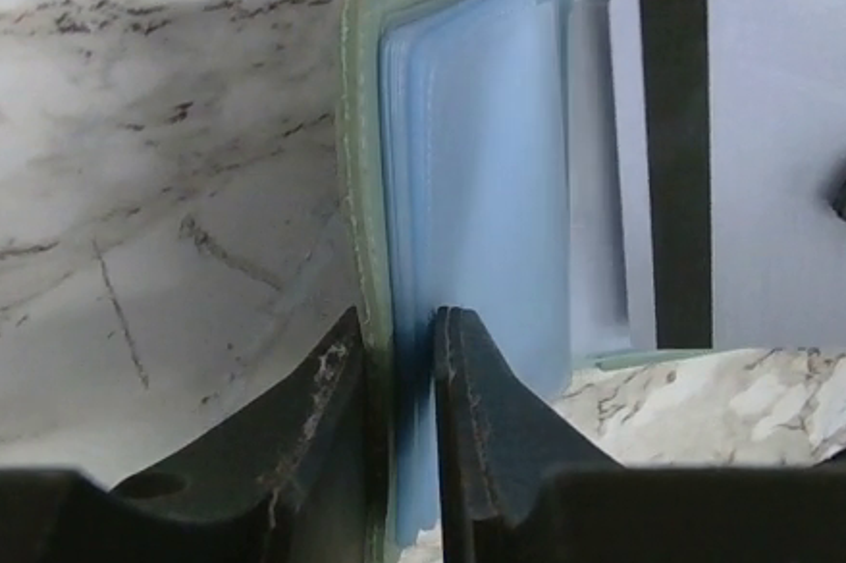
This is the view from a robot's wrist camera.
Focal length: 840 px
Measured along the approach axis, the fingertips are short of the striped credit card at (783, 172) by 3.4 cm.
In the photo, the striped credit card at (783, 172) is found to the right of the gripper.
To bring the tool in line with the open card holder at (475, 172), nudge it right.
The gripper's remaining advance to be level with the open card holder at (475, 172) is 2.0 cm.
